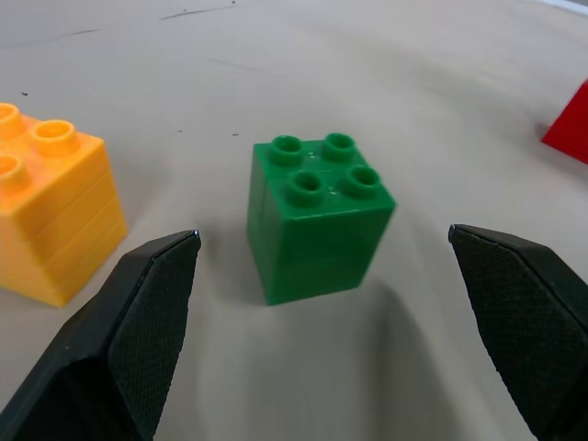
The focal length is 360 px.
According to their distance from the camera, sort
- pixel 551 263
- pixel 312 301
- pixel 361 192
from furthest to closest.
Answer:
pixel 312 301 → pixel 361 192 → pixel 551 263

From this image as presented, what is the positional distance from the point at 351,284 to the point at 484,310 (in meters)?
0.04

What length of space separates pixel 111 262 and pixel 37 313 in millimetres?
23

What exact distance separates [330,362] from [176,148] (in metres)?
0.11

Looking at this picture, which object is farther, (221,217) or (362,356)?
(221,217)

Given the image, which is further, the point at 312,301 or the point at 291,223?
the point at 312,301

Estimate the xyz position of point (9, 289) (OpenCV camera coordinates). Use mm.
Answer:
(-80, 20, 101)

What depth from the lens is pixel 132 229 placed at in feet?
0.40

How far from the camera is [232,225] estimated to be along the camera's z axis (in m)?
0.13

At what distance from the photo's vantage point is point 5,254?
8.5cm

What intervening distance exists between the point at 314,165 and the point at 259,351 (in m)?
0.05

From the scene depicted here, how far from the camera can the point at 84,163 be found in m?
0.09

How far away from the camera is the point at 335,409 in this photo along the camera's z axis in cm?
9.1

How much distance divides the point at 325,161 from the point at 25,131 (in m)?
0.08

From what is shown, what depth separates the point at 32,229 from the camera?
0.08m

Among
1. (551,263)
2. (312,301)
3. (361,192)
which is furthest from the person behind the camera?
(312,301)

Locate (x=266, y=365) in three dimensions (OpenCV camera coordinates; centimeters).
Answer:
(-0.7, 3.9, 9.6)

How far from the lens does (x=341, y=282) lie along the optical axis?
4.42 inches

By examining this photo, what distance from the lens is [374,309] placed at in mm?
114

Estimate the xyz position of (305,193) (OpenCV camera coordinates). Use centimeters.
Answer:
(0.3, -0.7, 8.8)

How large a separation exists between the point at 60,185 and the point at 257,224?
5.2cm

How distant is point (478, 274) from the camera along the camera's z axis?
0.09 metres

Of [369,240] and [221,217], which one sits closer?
[369,240]
